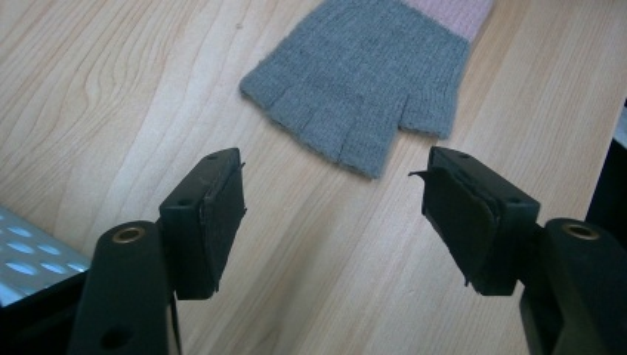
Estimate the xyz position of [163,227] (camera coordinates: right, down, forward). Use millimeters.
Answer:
(-35, 11, 74)

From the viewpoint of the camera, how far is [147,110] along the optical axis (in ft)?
0.58

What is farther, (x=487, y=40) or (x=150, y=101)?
(x=487, y=40)

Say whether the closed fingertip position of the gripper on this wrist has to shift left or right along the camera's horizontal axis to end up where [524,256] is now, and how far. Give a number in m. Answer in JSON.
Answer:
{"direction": "right", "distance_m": 0.045}

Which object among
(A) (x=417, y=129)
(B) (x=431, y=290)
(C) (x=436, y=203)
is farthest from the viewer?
(A) (x=417, y=129)

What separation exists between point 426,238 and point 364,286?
0.140 ft

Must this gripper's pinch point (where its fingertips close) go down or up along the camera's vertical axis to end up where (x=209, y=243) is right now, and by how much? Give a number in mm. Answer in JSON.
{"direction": "down", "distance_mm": 20}

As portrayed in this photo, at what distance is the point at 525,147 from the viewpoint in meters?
0.19

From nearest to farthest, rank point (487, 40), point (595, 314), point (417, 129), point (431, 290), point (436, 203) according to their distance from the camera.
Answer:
point (595, 314), point (436, 203), point (431, 290), point (417, 129), point (487, 40)

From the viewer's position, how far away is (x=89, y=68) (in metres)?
0.18

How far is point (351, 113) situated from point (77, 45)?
0.16 metres

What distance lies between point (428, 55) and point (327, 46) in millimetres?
64

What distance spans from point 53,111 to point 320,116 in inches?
5.68

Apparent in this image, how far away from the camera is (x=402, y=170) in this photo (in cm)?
18.2

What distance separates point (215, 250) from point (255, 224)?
0.285ft

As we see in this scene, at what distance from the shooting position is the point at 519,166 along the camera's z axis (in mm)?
189

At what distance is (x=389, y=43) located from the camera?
7.86 inches

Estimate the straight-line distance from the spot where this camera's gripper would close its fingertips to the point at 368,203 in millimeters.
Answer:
74

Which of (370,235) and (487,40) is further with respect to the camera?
(487,40)

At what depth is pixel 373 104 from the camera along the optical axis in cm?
18.9

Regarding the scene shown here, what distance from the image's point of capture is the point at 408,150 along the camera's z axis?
0.18 m

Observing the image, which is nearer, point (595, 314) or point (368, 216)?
point (595, 314)

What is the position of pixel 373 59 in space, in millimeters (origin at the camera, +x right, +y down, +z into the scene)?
(36, -72, 196)

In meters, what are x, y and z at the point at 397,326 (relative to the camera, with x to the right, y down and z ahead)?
(0.042, 0.075, 0.162)

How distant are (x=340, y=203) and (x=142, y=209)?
10.3 centimetres

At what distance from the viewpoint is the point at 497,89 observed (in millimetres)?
200

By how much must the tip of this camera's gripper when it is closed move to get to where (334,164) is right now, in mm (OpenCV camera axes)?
(7, -2, 71)
